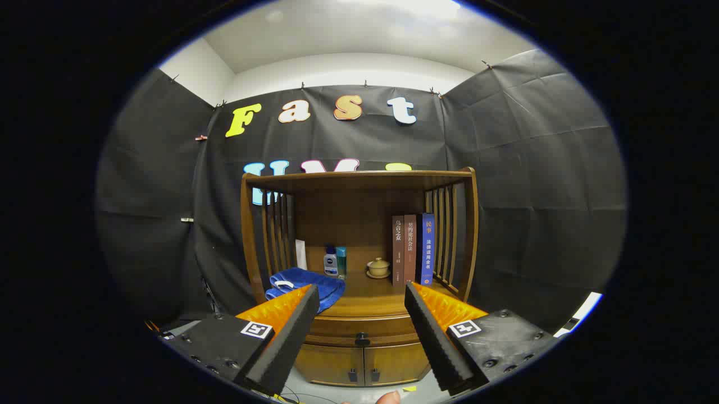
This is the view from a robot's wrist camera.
Operator: Checking: how far is the folded blue towel at (304, 280) from my camera right now in mm? No need to be exact. Answer in JSON.
Robot: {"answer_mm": 470}
Operator: Checking: how far is the spot at pixel (247, 98) from my camera right now in mm? No need to be exact. Answer in JSON.
Robot: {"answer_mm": 961}
Operator: Checking: how far is the brown wooden countertop at (365, 306) from my camera right now in mm? No need to be exact. Answer in JSON.
Robot: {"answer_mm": 427}
Operator: Checking: how far is the spot at pixel (423, 81) from my camera right now in mm? No need to be exact. Answer in JSON.
Robot: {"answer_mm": 1086}
Operator: Checking: how far is the spot at pixel (496, 258) from my camera right now in mm? No need to be exact. Answer in JSON.
Robot: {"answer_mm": 755}
Operator: Checking: how far is the spot at pixel (243, 287) from my camera right now in mm? No need to be exact. Answer in JSON.
Robot: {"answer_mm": 943}
Operator: Please determine how far apart the spot at pixel (423, 81) and the brown wooden countertop at (365, 306) are. Answer in mm. No need to be exact. Answer in JSON.
Robot: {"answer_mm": 1699}
